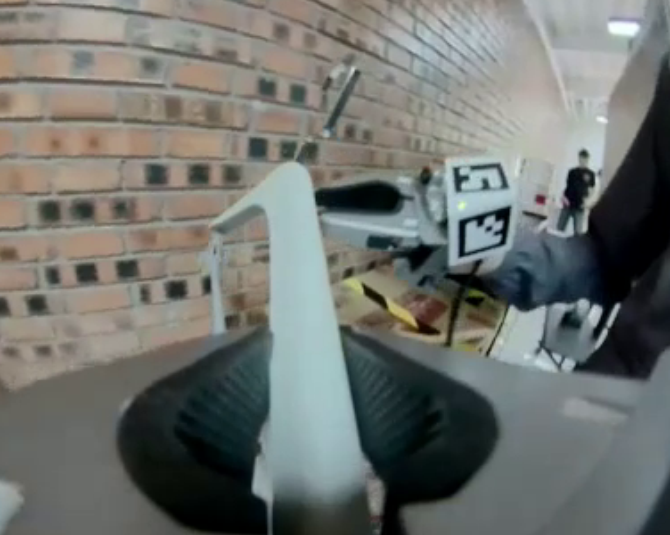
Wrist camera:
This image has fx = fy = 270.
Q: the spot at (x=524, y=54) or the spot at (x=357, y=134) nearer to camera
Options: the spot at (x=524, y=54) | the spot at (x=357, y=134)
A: the spot at (x=357, y=134)
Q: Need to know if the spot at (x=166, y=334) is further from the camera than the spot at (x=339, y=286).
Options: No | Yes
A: No
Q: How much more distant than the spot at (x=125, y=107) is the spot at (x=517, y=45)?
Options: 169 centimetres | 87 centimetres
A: 87 centimetres
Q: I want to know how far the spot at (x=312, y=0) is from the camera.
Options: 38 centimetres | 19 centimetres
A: 38 centimetres
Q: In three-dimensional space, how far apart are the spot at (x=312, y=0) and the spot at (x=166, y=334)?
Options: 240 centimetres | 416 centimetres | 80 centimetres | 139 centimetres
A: 80 centimetres
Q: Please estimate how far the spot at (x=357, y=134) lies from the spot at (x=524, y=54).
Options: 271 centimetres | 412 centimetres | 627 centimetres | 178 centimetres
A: 178 centimetres
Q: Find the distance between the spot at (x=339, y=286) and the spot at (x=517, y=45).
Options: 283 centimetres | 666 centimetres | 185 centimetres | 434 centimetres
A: 185 centimetres
